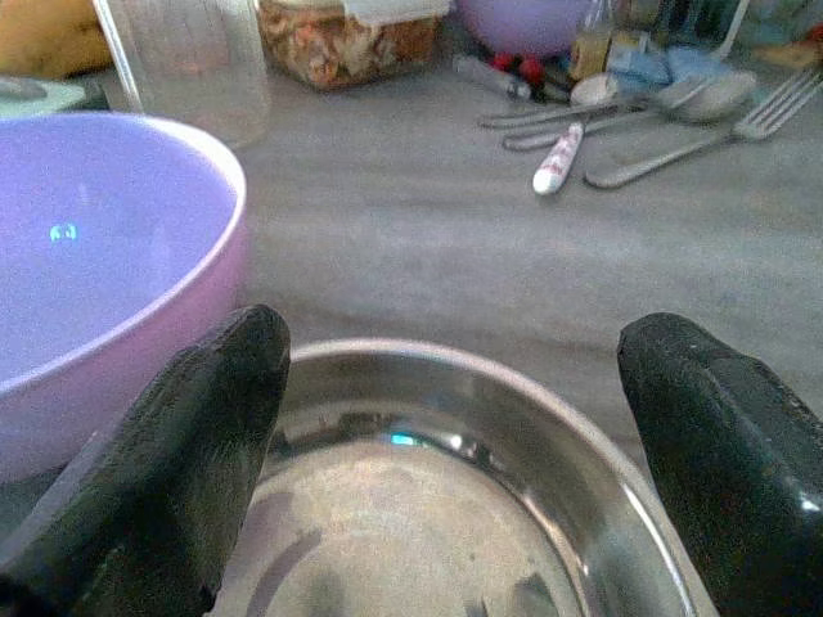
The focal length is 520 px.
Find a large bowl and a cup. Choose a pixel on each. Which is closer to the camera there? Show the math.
Large bowl: pixel (538, 28), depth ≈ 38.2 cm
Cup: pixel (189, 63), depth ≈ 27.2 cm
Comparison: 27.2 < 38.2
Closer: cup
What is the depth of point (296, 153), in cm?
29.5
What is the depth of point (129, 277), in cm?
18.3
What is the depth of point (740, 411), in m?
0.065
